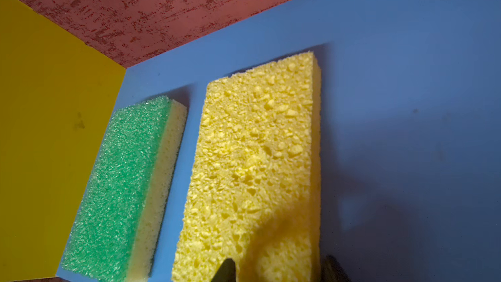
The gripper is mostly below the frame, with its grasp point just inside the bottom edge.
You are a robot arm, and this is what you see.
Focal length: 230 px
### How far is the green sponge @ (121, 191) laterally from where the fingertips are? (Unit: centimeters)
10.3 cm to the left.

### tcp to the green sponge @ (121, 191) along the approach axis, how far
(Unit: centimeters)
6.2 cm.

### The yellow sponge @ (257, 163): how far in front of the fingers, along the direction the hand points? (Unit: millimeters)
36 mm.

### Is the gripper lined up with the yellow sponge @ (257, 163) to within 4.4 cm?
Yes.

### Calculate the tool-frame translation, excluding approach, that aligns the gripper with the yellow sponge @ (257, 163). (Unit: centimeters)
0.8 cm to the left and 2.8 cm up.

